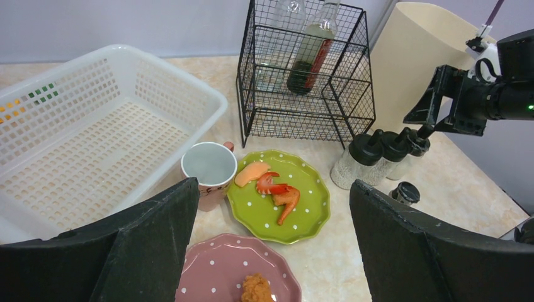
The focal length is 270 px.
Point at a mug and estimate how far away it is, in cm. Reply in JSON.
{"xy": [208, 163], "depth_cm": 44.7}
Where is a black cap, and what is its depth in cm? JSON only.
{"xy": [366, 150], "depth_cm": 49.2}
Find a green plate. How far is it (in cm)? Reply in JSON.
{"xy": [256, 213], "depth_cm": 47.3}
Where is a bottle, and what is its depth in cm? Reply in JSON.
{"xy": [321, 29], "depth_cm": 55.1}
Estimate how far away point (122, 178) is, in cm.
45.7
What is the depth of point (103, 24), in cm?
60.4
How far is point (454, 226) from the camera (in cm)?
8.5
